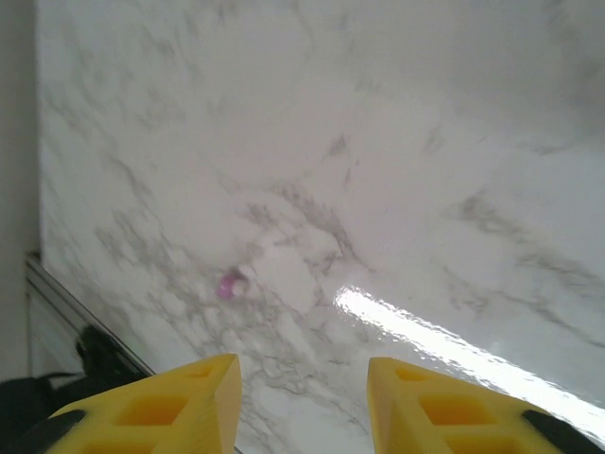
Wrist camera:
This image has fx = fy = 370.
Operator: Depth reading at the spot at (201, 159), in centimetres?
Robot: 30.2 centimeters.
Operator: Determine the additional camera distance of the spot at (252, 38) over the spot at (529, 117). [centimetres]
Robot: 8.8 centimeters.
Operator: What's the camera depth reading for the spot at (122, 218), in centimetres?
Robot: 39.2 centimeters.
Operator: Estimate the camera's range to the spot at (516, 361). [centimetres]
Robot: 18.1 centimeters.
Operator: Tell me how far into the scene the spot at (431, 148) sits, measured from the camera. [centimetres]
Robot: 19.2 centimeters.
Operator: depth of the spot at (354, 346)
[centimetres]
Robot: 23.8 centimeters.
